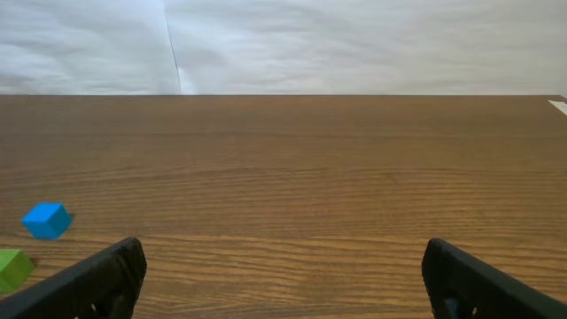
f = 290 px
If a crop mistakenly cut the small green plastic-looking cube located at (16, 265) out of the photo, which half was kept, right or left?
right
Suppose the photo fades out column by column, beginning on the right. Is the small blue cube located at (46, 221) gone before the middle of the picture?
no
